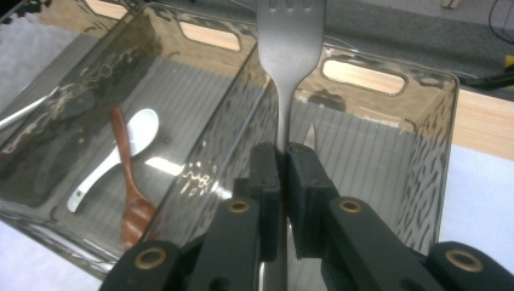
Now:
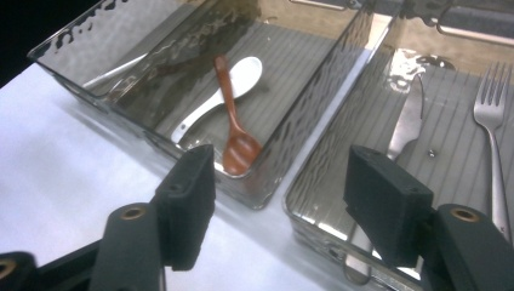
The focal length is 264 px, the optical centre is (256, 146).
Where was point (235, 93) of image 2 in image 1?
[133, 151]
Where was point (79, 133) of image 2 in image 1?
out of view
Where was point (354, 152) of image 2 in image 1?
on the gripper
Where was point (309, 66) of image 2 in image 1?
[211, 110]
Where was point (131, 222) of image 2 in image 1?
on the gripper
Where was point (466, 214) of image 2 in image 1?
on the gripper
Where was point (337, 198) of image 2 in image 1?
hidden
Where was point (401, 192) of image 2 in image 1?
on the gripper
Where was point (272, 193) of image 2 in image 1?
hidden
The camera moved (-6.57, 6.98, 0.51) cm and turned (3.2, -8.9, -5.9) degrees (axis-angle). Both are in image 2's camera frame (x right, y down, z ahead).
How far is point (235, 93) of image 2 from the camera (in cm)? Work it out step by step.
In image 1: (133, 151)
Lens distortion: small
Without the rotation = (133, 151) rotated by (-3.2, 8.9, 5.9) degrees = (179, 155)
Shift in y = 155 - 93 = 62 px
Pixels from centre = 155 - 146 = 9 px
Depth = (focal length × move down - pixels from centre × move ahead) / shift = (264 × 6.98 - 9 × 0.51) / 62 = (1842.72 - 4.59) / 62 = 1838.13 / 62 = 29.6 cm
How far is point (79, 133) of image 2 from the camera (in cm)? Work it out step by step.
In image 1: out of view, so can't triangulate
Depth ≈ 33.3 cm
